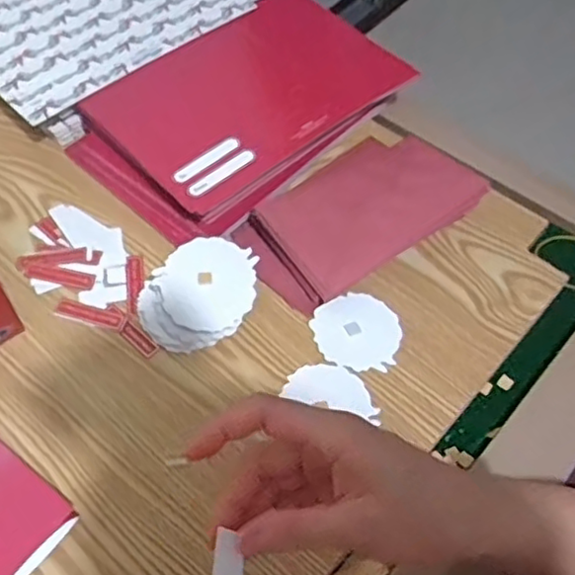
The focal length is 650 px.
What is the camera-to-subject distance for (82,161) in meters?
0.59

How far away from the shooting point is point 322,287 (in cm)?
50.8

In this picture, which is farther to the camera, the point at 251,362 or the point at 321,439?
the point at 251,362

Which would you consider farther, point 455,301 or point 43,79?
point 43,79

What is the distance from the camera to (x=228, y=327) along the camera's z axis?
0.48 meters

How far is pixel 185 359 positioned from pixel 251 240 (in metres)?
0.12

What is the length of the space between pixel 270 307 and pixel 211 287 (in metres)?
0.05

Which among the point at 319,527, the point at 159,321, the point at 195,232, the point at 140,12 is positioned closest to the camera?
the point at 319,527

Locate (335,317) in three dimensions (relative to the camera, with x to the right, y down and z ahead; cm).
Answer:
(3.7, 2.4, 51.1)

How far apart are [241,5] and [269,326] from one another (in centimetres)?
33.2

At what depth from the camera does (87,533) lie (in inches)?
16.05

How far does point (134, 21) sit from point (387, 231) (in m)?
0.33

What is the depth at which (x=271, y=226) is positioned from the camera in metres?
0.53

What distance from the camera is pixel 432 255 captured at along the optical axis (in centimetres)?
55.0

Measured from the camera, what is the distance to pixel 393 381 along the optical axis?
1.586 ft

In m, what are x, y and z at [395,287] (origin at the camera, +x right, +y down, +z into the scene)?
(0.086, 0.002, 0.533)

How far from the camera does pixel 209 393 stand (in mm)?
472

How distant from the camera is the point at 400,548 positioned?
0.27m

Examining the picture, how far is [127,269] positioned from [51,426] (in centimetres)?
14.3

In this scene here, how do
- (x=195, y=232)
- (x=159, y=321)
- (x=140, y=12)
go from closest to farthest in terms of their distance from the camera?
(x=159, y=321), (x=195, y=232), (x=140, y=12)

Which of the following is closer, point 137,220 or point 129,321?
point 129,321

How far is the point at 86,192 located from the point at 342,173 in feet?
0.74

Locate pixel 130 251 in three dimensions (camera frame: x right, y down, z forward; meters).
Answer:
(-0.131, -0.029, 0.546)
